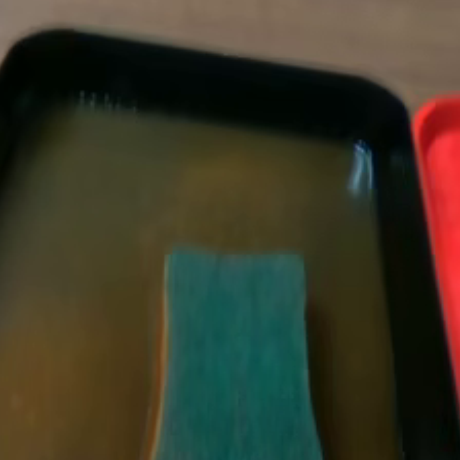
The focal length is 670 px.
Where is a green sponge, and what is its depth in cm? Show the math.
Location: (237, 450)
Edges: (161, 387), (309, 387)
Size in the image = 309 - 161 = 148 px
Real size ≈ 4.8 cm
Distance from the camera = focal length * real size / size in the image = 670 * 4.8 / 148 = 21.7 cm
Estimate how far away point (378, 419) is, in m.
0.246
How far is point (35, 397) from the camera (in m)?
0.227
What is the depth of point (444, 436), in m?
0.224
